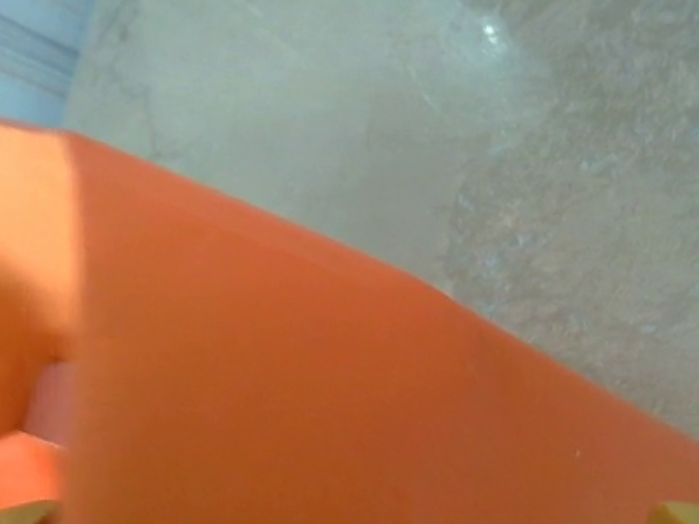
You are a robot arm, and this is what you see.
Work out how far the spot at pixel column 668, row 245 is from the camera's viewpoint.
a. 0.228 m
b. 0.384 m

a.

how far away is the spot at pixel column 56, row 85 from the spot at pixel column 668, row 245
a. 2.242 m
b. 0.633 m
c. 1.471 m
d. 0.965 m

b.

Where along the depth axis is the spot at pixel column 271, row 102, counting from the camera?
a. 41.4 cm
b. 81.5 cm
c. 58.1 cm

a.

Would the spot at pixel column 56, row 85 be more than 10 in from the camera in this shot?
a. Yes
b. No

a.

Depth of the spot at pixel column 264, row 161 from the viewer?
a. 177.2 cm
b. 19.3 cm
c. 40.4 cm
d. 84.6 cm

c.

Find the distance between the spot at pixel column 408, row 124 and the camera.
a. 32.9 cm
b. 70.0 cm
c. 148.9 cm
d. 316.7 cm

a.

